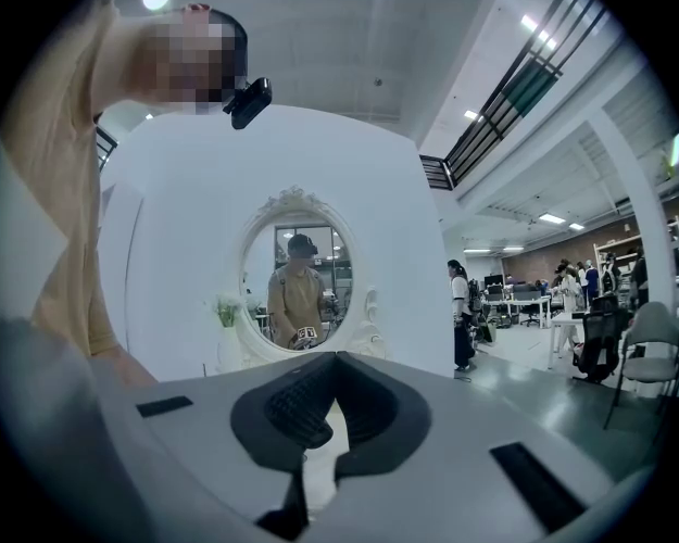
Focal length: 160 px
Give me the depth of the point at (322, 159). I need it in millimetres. The point at (322, 159) sits about 721 millimeters away.
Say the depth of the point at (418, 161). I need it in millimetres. I'd estimate 786 millimeters.
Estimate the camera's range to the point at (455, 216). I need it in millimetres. I'd say 2617 millimeters.
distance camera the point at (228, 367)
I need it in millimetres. Close to 476 millimeters.
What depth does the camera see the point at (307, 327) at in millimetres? Its depth is about 635 millimeters.
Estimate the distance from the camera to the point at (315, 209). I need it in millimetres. The depth is 642 millimeters.
